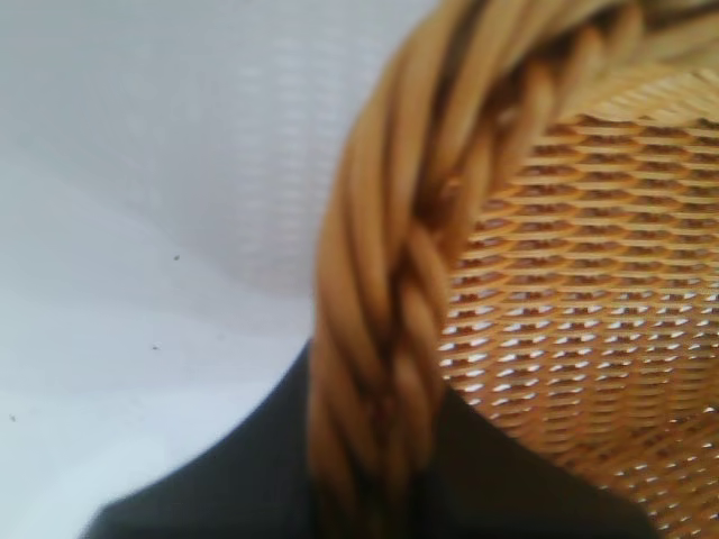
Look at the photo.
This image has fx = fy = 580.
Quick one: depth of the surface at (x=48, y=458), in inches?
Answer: 8.5 inches.
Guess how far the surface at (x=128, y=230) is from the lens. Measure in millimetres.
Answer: 192 millimetres.
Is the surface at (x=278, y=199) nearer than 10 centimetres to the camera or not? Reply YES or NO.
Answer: NO.
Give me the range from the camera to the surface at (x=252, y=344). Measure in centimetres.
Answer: 22.2 centimetres.
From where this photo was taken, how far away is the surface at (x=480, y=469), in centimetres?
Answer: 6.7 centimetres.
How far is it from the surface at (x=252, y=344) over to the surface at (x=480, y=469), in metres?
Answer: 0.165 metres.
